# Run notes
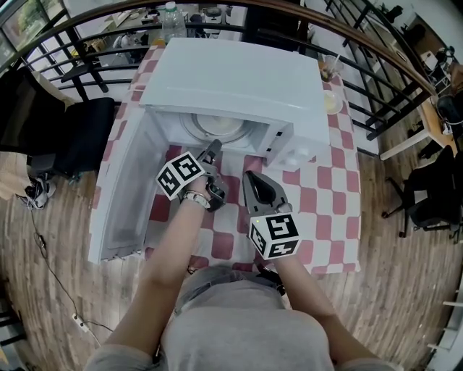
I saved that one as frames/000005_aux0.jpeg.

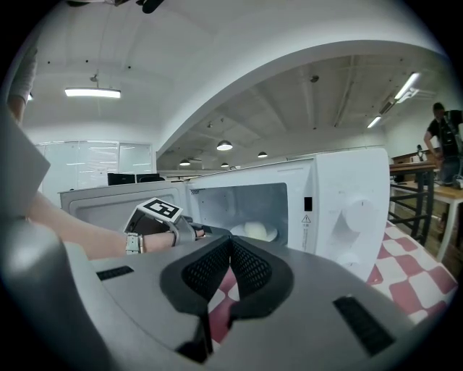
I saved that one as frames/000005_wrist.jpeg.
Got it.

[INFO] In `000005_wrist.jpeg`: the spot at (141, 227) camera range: 0.137 m
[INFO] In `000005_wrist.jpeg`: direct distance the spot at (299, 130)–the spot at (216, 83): 4.297 m
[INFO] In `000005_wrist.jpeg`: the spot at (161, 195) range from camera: 0.266 m
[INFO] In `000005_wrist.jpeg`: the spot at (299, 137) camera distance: 4.043 m
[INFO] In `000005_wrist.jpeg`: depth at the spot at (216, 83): 1.155 m
